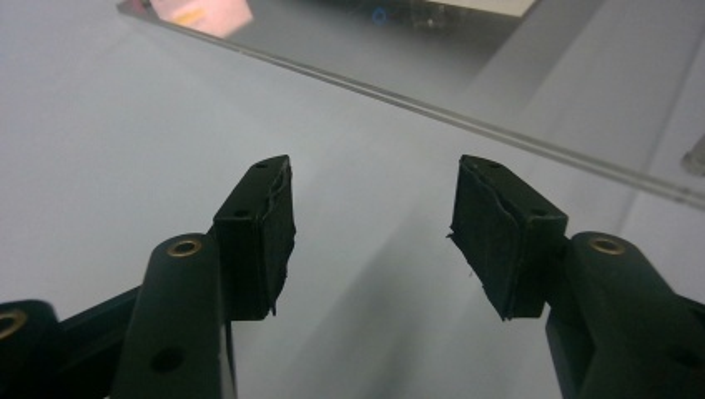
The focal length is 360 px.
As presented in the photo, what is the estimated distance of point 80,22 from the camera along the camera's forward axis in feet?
0.811

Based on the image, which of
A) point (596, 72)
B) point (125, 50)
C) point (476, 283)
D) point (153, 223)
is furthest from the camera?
point (125, 50)

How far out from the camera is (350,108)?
0.605 ft

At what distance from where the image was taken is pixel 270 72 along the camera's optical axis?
20.5cm

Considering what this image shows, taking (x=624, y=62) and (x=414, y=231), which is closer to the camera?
(x=414, y=231)

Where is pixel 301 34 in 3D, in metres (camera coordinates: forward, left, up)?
(0.224, 0.032, 0.103)

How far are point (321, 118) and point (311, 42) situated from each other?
0.067 m

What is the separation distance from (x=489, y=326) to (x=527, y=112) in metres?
0.109

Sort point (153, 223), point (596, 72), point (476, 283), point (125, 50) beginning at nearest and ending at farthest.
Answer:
point (476, 283), point (153, 223), point (596, 72), point (125, 50)

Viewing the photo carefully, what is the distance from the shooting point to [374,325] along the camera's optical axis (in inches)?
4.87

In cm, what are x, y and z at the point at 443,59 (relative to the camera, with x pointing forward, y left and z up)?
(20.3, -5.1, 7.9)

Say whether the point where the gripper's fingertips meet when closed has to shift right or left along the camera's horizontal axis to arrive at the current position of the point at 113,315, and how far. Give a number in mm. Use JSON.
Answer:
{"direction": "left", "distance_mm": 48}

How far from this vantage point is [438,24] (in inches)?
8.76

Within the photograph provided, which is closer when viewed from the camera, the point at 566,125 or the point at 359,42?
the point at 566,125

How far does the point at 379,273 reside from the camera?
134 mm

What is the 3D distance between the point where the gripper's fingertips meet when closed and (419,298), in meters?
0.048

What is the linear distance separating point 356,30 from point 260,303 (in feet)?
0.635

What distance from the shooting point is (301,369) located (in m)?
0.117

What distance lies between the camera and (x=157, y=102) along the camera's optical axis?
195mm

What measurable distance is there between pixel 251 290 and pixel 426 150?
0.112m

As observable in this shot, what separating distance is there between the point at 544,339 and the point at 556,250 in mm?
58

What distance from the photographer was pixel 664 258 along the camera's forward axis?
0.130 metres

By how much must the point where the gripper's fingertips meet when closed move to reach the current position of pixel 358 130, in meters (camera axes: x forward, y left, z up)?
(0.068, 0.002, 0.029)

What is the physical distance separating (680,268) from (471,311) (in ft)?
0.253

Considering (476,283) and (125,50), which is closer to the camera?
(476,283)

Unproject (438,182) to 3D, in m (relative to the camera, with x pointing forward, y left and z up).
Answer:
(0.156, -0.037, 0.008)

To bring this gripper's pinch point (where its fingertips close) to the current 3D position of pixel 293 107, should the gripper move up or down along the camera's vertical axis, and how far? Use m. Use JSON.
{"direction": "up", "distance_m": 0.044}
